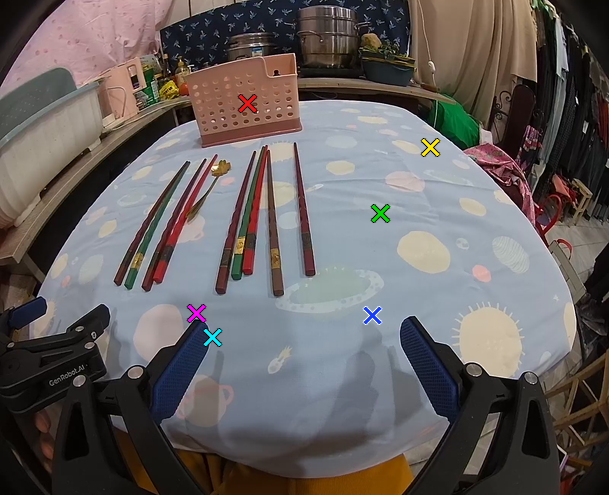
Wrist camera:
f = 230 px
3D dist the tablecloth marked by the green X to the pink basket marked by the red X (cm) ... 28.7
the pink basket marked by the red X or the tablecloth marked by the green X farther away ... pink basket
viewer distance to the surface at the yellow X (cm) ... 31.9
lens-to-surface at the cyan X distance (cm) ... 14.0
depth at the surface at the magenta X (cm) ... 15.3
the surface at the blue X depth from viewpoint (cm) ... 14.5
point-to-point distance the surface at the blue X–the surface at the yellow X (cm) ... 32.0
